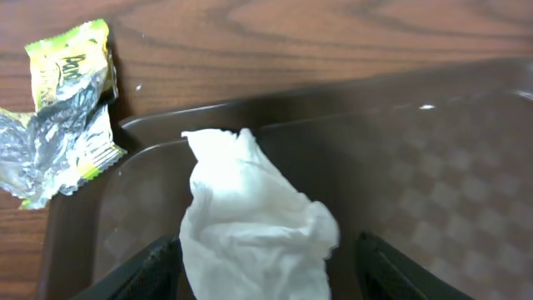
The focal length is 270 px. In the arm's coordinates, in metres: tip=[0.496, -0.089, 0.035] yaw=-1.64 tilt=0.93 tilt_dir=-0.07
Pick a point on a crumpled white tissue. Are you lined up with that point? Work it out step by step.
Crumpled white tissue: pixel (249, 225)
Spot straight below the gripper: (265, 252)
Error right in the image ≈ -0.007 m
Error up in the image ≈ 0.011 m
Image right, in the arm's axes = (cos(yaw), sin(yaw)) = (cos(-1.64), sin(-1.64)) = (-0.069, -0.998)
Image up, in the arm's axes = (-sin(yaw), cos(yaw)) = (0.998, -0.069)
Move = error right · image right + error up · image up = -0.007 · (-0.069, -0.998) + 0.011 · (0.998, -0.069) = (0.011, 0.006) m
Goal = tip + move = (0.496, -0.089) + (0.011, 0.006) = (0.507, -0.083) m
Length of the move = √(0.011² + 0.006²) = 0.013 m
Lined up (within 0.02 m)? 0.013 < 0.02, so yes
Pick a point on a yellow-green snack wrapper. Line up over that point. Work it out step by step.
Yellow-green snack wrapper: pixel (62, 108)
Spot straight below the gripper: (265, 252)
Error right in the image ≈ -0.112 m
Error up in the image ≈ 0.072 m
Image right, in the arm's axes = (cos(yaw), sin(yaw)) = (cos(-1.64), sin(-1.64)) = (-0.069, -0.998)
Image up, in the arm's axes = (-sin(yaw), cos(yaw)) = (0.998, -0.069)
Move = error right · image right + error up · image up = -0.112 · (-0.069, -0.998) + 0.072 · (0.998, -0.069) = (0.080, 0.107) m
Goal = tip + move = (0.496, -0.089) + (0.080, 0.107) = (0.576, 0.018) m
Length of the move = √(0.080² + 0.107²) = 0.134 m
Lined up before the move (within 0.02 m)? 0.134 ≥ 0.02, so no
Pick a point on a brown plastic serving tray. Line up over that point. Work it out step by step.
Brown plastic serving tray: pixel (433, 183)
Spot straight below the gripper: (265, 252)
Error right in the image ≈ 0.093 m
Error up in the image ≈ 0.038 m
Image right, in the arm's axes = (cos(yaw), sin(yaw)) = (cos(-1.64), sin(-1.64)) = (-0.069, -0.998)
Image up, in the arm's axes = (-sin(yaw), cos(yaw)) = (0.998, -0.069)
Move = error right · image right + error up · image up = 0.093 · (-0.069, -0.998) + 0.038 · (0.998, -0.069) = (0.032, -0.095) m
Goal = tip + move = (0.496, -0.089) + (0.032, -0.095) = (0.528, -0.184) m
Length of the move = √(0.032² + (-0.095)²) = 0.100 m
Lined up before the move (within 0.02 m)? 0.100 ≥ 0.02, so no
